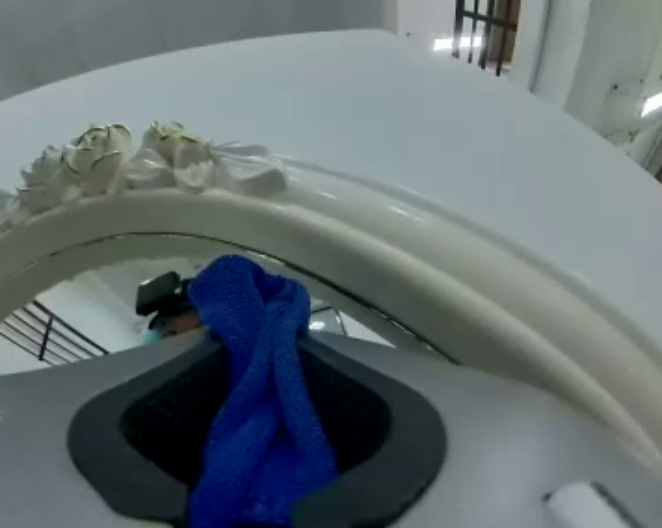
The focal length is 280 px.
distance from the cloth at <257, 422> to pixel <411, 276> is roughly eight centimetres
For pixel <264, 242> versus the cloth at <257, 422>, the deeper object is pixel <264, 242>.
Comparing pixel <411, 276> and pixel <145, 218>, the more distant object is pixel <145, 218>.
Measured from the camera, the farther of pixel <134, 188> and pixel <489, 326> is pixel <134, 188>.
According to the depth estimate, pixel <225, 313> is ten centimetres from the camera.
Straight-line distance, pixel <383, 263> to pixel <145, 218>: fifteen centimetres.
